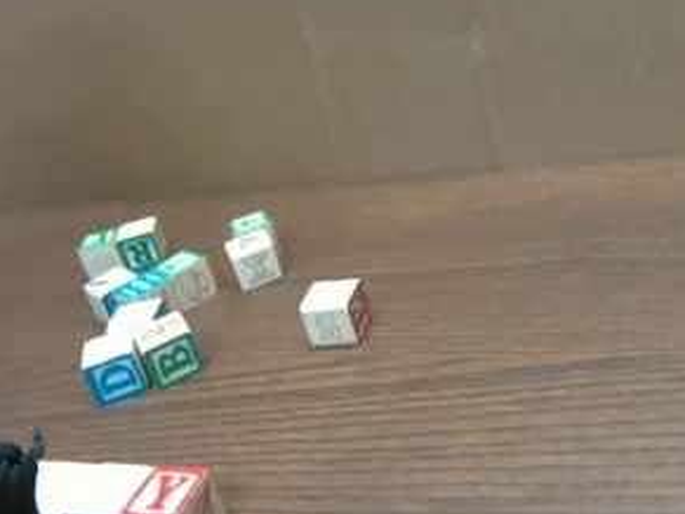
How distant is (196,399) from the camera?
0.469m

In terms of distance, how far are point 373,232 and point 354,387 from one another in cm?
19.3

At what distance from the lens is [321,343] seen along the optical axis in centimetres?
47.5

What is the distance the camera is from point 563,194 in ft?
1.871

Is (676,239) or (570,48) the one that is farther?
(570,48)

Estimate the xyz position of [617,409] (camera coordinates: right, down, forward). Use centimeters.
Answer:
(13.2, 7.3, 35.7)

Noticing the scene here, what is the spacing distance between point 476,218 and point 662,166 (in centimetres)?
15.2

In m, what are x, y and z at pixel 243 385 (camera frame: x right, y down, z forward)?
(-0.056, 0.075, 0.467)

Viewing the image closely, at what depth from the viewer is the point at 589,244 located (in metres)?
0.497

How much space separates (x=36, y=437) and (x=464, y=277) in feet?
0.900

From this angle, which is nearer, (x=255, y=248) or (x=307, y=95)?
(x=255, y=248)

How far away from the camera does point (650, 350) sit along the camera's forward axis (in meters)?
0.387

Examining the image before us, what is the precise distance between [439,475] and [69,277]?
438 mm

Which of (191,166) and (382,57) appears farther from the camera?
(191,166)

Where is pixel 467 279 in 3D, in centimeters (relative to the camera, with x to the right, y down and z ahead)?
(8.3, 1.5, 50.1)

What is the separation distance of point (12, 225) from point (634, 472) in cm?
72.1

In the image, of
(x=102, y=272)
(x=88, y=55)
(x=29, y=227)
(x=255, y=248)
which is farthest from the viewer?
(x=29, y=227)

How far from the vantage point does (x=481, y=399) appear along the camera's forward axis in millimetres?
394

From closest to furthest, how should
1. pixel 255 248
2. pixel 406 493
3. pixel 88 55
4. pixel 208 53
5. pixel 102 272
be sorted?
1. pixel 406 493
2. pixel 255 248
3. pixel 102 272
4. pixel 208 53
5. pixel 88 55

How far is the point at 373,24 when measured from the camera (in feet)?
2.020

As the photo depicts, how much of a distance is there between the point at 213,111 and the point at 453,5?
0.857ft

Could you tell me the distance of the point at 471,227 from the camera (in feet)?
1.849

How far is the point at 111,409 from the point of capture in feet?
1.589
